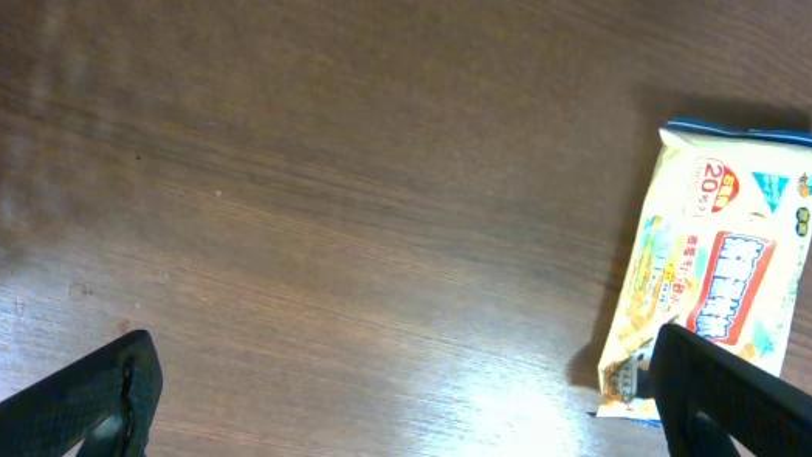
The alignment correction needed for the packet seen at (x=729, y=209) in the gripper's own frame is 21.0 cm to the right and 9.0 cm down.
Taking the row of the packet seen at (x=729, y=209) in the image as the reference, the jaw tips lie below it.
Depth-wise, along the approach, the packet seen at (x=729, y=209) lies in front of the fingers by 21.5 cm.
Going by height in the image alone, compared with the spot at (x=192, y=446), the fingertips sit higher.
